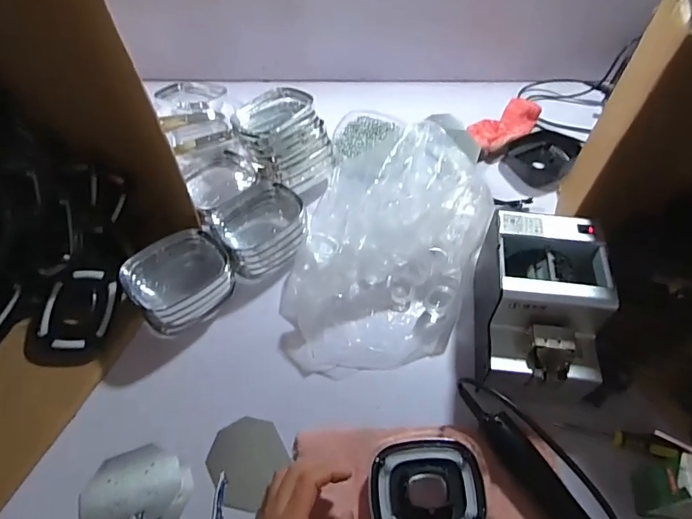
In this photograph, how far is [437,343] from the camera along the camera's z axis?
1.916 ft

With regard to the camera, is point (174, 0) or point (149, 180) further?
point (174, 0)

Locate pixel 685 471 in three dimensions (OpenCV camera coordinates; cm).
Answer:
(31.4, 19.6, 39.7)

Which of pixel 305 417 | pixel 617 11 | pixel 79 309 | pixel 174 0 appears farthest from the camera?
pixel 174 0

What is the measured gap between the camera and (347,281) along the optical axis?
0.630 m

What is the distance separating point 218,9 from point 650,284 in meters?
0.831

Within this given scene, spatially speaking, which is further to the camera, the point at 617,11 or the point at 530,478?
the point at 617,11

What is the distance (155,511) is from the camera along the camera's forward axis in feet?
1.600

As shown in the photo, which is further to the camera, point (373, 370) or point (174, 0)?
point (174, 0)

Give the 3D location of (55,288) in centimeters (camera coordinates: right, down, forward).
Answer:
(-36.0, 3.6, 60.4)

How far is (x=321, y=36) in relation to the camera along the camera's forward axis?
863mm

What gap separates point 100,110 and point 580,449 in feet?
2.184

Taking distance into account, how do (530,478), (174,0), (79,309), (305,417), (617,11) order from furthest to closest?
(174,0), (617,11), (79,309), (305,417), (530,478)

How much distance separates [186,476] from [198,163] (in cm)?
44.9

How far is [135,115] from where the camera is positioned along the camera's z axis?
52.9cm

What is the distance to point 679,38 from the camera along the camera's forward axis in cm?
38.3

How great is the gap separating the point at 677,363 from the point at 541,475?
0.236 metres

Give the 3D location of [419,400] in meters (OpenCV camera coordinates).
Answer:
(0.090, 0.172, 0.552)

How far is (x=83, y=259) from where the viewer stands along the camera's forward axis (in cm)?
59.6

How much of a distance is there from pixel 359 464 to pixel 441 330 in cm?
19.4

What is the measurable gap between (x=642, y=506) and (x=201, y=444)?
48.7 cm

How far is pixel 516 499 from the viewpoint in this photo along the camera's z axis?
474 mm

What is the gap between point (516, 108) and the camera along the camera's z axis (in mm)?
784
